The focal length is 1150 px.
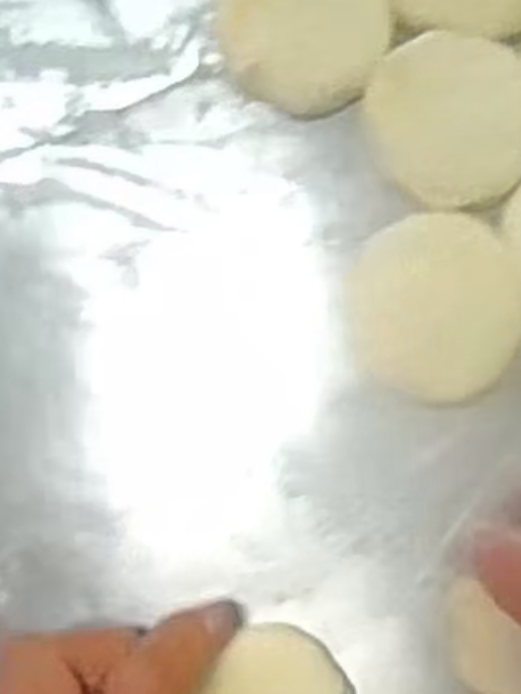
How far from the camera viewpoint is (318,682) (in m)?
0.374

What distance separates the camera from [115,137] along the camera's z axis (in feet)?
1.315

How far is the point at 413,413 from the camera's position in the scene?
1.271 feet

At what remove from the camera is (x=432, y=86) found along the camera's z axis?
1.253 feet

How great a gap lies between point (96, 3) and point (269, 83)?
7.0 centimetres

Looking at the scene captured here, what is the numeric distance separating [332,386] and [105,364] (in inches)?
3.07

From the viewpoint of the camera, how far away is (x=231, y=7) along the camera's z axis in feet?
1.258

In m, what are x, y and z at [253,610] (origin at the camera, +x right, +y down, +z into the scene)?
(-0.002, 0.088, 0.389)

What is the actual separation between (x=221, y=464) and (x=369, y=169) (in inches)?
4.41

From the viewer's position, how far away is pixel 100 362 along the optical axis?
397 mm

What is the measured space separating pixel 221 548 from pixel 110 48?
177mm

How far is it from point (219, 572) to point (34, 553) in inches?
2.49

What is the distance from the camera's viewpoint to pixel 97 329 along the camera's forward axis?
0.397 meters

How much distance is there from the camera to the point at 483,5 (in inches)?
14.88

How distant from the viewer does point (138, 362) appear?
39.7 centimetres

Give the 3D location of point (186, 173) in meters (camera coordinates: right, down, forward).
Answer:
(-0.025, -0.060, 0.398)

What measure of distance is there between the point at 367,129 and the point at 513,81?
0.051 meters

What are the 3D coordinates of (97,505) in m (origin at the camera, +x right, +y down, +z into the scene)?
(-0.055, 0.054, 0.395)
